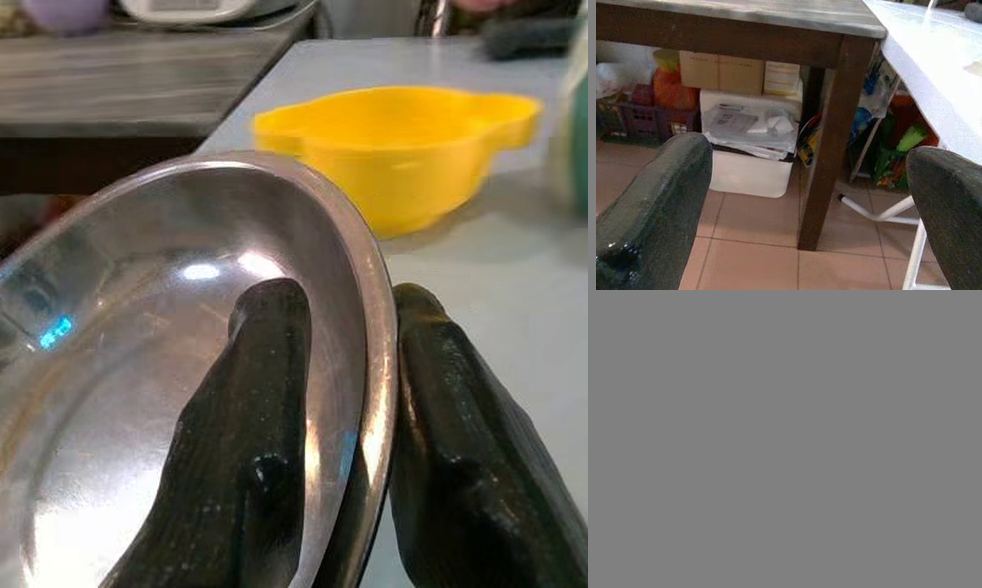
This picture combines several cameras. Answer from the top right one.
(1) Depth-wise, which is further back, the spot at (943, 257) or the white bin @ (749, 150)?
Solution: The white bin @ (749, 150) is the more distant one.
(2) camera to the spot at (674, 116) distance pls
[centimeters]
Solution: About 120 centimeters from the camera.
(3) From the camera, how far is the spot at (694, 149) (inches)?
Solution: 3 inches or so.
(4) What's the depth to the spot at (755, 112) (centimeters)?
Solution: Depth: 108 centimeters.
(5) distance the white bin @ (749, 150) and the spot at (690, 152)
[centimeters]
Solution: approx 88 centimeters
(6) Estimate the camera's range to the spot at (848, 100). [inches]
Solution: Roughly 25 inches.
